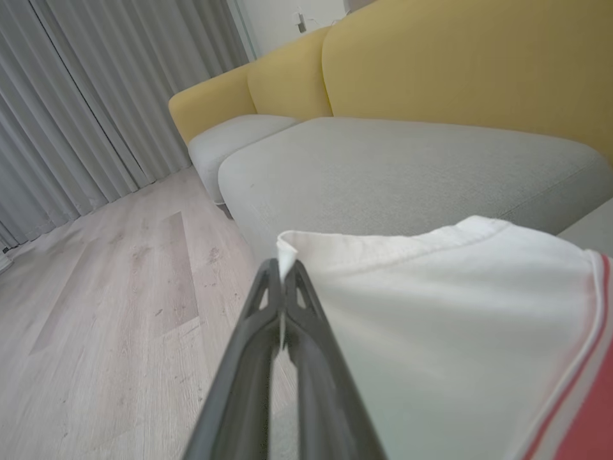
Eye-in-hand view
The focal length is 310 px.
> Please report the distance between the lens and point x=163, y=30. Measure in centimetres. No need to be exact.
276 cm
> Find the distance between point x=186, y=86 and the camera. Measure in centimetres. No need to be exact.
298 cm
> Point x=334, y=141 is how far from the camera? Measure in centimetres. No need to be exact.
92 cm
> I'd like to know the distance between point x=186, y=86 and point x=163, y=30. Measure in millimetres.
491 mm
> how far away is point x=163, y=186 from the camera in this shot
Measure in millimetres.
2793 mm
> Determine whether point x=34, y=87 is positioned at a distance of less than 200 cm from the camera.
No
